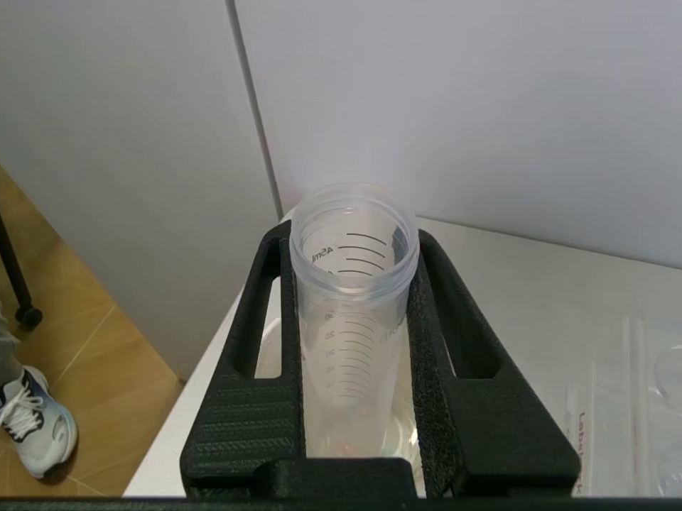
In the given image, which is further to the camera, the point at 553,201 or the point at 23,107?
the point at 23,107

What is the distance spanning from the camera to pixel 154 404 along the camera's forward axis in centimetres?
114.0

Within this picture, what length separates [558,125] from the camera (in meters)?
0.261

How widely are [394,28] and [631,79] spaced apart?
12.0 cm

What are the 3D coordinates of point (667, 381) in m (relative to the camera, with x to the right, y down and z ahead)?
(0.173, 0.067, 0.254)

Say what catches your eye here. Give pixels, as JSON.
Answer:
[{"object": "empty tube", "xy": [353, 313]}]

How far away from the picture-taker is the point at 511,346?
279 mm

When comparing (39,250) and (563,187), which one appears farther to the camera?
(39,250)

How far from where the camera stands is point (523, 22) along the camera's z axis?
8.88 inches

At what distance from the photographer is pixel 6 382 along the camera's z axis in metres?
1.006

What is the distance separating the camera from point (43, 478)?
1.035 m

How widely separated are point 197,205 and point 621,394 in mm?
408

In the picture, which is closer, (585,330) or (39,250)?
(585,330)

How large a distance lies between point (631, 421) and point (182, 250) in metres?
0.507

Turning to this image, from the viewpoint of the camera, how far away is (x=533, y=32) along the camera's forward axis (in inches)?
8.96

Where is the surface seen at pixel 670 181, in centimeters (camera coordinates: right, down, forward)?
(18.2, -4.1, 26.4)

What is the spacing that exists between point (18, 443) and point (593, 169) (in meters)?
1.238

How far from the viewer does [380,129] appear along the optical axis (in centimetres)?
30.7
